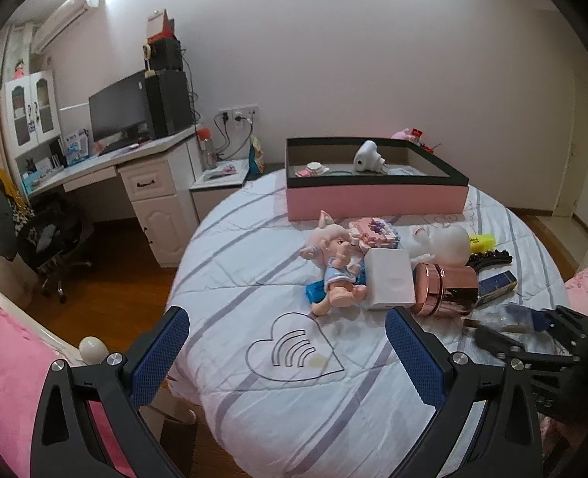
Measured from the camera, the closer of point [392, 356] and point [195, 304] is point [392, 356].
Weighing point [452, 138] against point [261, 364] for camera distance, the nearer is point [261, 364].
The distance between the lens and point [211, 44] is 100cm.
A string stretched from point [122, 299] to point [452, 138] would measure 241cm.
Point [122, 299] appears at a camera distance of 108cm.
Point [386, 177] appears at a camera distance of 28cm.
